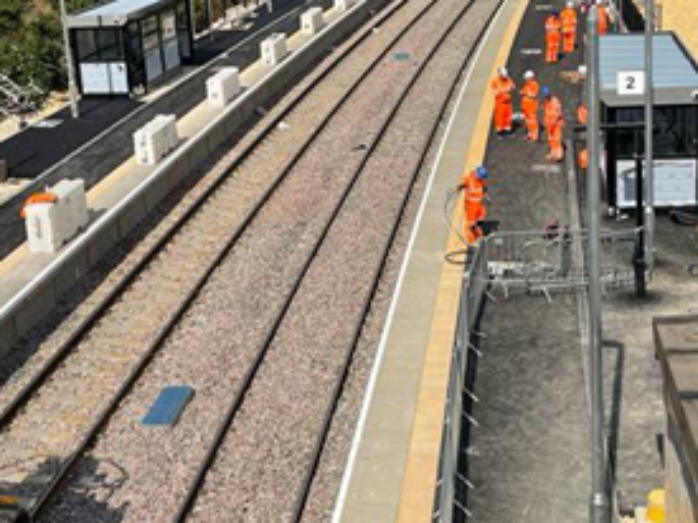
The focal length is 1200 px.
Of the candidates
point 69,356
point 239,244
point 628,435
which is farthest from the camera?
point 239,244

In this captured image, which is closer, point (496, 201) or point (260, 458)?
point (260, 458)

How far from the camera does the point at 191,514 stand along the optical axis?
47.4 ft

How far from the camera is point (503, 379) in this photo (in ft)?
54.8

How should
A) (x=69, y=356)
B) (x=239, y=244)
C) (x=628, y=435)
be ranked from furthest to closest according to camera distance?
1. (x=239, y=244)
2. (x=69, y=356)
3. (x=628, y=435)

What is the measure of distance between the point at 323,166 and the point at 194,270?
22.6 ft

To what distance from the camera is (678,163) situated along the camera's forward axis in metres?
22.0

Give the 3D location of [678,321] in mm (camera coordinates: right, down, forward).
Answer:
(3260, 574, 12134)

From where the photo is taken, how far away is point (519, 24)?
43208 millimetres

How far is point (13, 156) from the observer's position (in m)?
29.1

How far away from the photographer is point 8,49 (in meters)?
38.7

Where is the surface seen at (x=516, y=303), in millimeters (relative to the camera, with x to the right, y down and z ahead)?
(2643, 643, 19270)

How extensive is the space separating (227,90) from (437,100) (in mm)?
6080

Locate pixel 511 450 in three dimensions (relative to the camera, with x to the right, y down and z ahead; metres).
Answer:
(1.94, 2.25, 14.79)

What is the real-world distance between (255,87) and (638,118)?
47.1 ft

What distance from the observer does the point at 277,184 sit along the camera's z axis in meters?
26.8

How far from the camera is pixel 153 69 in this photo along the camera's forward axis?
117 ft

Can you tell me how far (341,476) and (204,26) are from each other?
36810 millimetres

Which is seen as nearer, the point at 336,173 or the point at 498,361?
the point at 498,361

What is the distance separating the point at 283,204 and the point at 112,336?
7040 mm

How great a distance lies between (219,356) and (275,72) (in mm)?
18547

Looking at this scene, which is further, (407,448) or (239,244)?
(239,244)

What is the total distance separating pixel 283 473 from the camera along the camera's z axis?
15.2 meters
